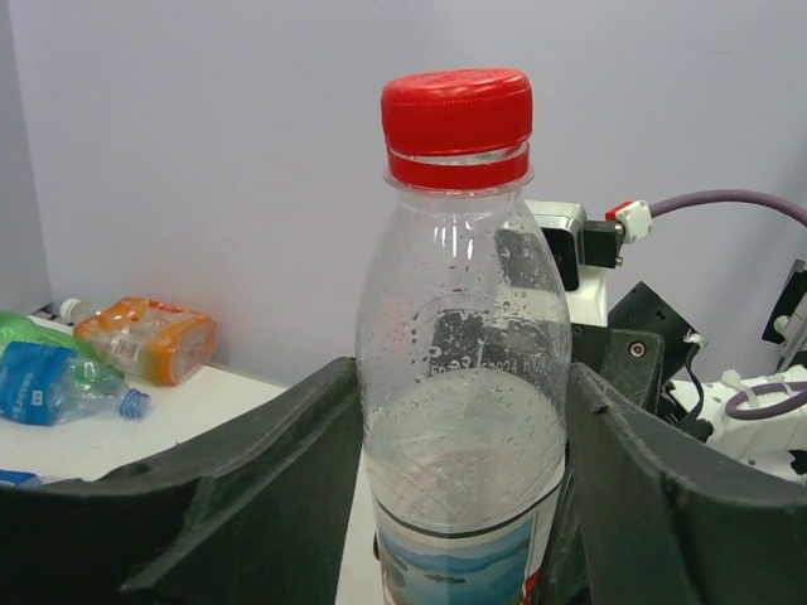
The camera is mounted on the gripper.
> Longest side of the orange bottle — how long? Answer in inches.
I'd put the orange bottle at 8.0in.
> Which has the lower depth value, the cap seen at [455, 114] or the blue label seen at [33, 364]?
The cap is closer.
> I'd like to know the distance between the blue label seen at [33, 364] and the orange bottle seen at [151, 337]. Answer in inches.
Around 4.8in, point to point.
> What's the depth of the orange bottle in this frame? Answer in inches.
I'd say 27.2in.
